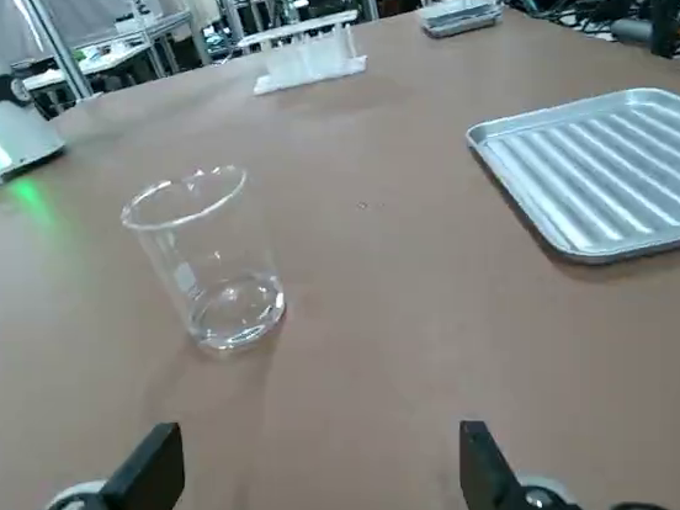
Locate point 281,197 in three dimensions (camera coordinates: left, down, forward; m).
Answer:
(0.060, -0.059, 0.493)

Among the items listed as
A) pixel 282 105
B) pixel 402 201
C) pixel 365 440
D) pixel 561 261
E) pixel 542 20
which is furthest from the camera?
pixel 542 20

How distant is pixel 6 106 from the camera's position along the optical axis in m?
0.791

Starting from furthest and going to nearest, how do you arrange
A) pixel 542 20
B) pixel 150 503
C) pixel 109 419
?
pixel 542 20, pixel 109 419, pixel 150 503

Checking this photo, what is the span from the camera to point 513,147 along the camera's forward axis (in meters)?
0.455

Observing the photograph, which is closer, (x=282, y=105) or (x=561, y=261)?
(x=561, y=261)

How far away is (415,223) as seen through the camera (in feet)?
1.264

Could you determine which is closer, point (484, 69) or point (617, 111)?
point (617, 111)

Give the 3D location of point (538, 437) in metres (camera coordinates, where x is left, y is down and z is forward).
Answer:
(-0.088, 0.081, 0.207)

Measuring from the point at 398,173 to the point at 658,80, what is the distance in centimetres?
31.9

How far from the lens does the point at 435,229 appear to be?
1.218 feet

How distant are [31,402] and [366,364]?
0.223 meters

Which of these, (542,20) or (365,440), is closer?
(365,440)

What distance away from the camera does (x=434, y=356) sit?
0.261 meters

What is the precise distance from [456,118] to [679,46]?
30.8cm

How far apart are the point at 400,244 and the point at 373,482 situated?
19.2cm

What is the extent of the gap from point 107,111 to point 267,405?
114.8 cm

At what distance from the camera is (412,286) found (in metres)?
0.319

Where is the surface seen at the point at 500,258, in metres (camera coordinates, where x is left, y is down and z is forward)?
(-0.109, 0.002, 0.321)

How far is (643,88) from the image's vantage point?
47.4 cm

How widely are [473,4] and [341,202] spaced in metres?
0.794

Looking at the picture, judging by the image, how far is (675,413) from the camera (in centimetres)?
20.1

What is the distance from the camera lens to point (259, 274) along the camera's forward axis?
313 mm
